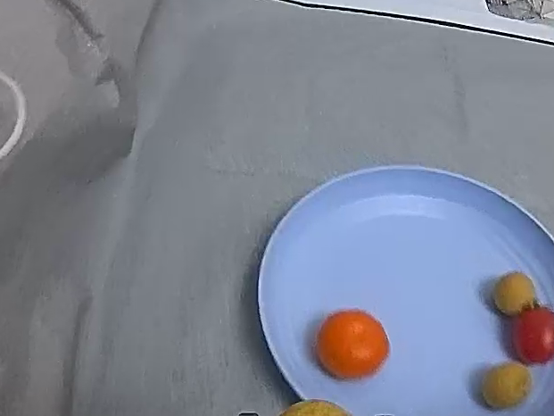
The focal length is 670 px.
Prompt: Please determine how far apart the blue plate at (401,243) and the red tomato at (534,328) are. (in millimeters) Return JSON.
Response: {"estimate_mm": 98}

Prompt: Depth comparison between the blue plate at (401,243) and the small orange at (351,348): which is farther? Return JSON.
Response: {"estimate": "blue plate"}

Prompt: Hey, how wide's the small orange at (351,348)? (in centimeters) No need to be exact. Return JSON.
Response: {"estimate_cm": 4}

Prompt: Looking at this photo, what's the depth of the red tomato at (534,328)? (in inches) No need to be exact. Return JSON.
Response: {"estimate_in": 14}

